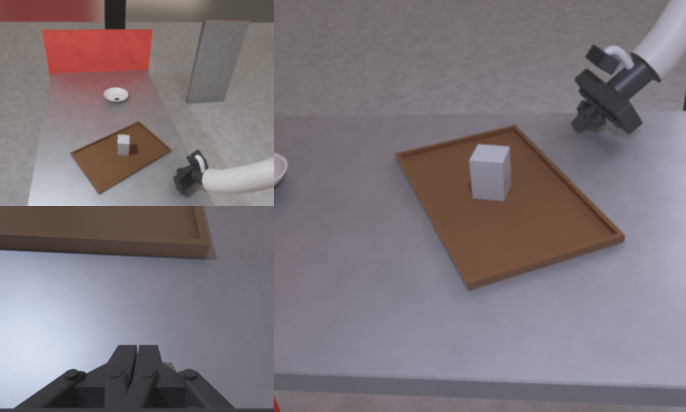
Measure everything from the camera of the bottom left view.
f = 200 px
| fingertip distance (the tray at pixel <83, 208>) | 14.2 cm. |
